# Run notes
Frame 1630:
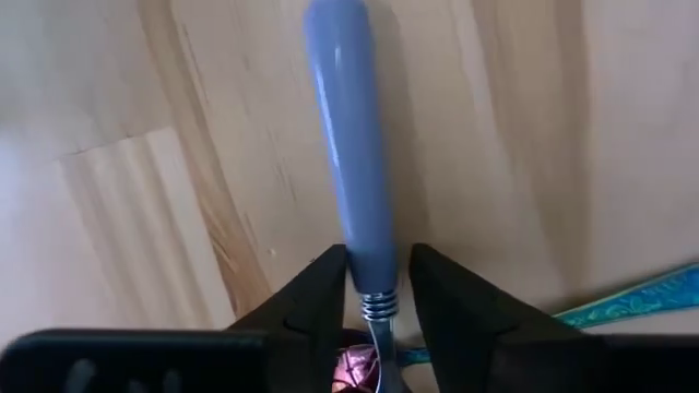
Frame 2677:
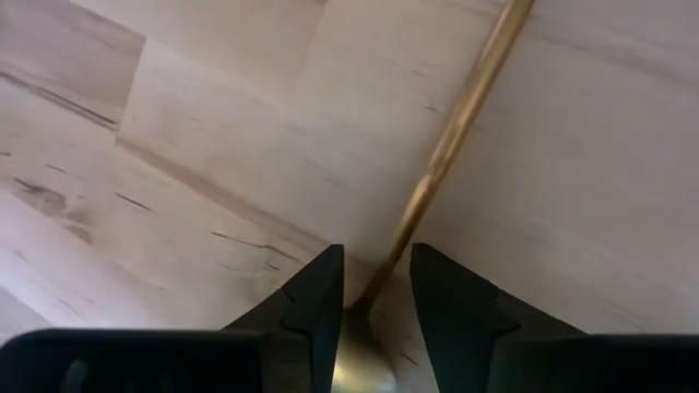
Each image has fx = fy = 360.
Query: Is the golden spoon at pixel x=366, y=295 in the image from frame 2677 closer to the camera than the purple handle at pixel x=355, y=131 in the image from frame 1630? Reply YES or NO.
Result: NO
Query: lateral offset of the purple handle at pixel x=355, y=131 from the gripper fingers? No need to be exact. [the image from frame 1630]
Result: left 1 cm
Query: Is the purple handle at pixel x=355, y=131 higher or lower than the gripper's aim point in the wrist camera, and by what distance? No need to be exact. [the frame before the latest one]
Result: up 4 cm
